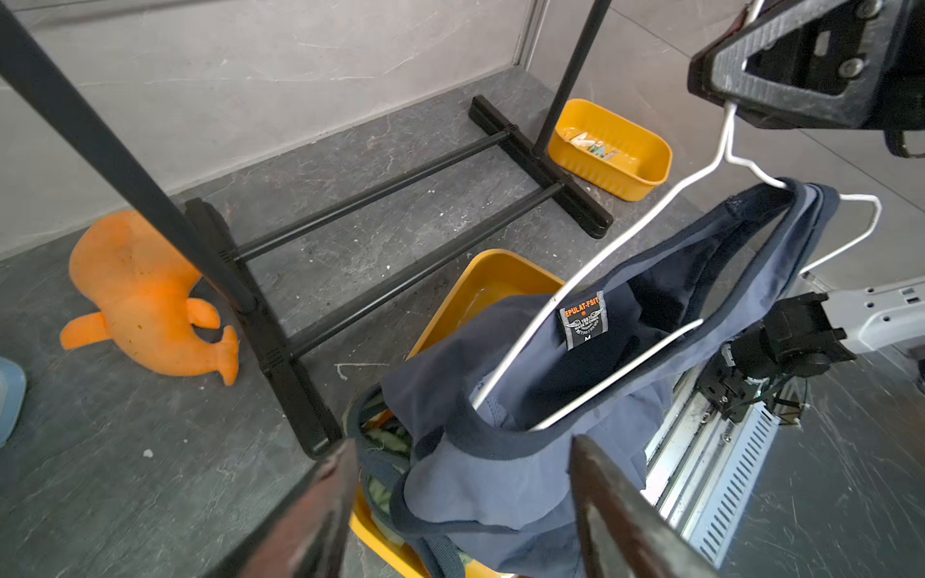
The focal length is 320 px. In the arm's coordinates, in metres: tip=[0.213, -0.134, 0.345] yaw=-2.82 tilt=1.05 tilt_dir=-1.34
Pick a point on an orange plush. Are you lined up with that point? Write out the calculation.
Orange plush: at (130, 271)
Going straight down, the gripper lands at: (418, 488)
Gap right in the picture ≈ -0.331 m
Gap up in the picture ≈ 0.186 m
Picture right, in the arm's axes = (cos(yaw), sin(yaw)) = (cos(-2.82), sin(-2.82)) = (-0.949, -0.316)
Picture up, in the arm's axes = (-sin(yaw), cos(yaw)) = (0.316, -0.949)
Move = gap right × picture right + gap up × picture up = -0.331 × (-0.949, -0.316) + 0.186 × (0.316, -0.949) = (0.373, -0.072) m
Goal = tip + move = (0.213, -0.134) + (0.373, -0.072) = (0.586, -0.206) m
Distance to move = √(0.373² + (-0.072)²) = 0.380 m
Lined up (within 0.02 m)? 0.380 ≥ 0.02, so no
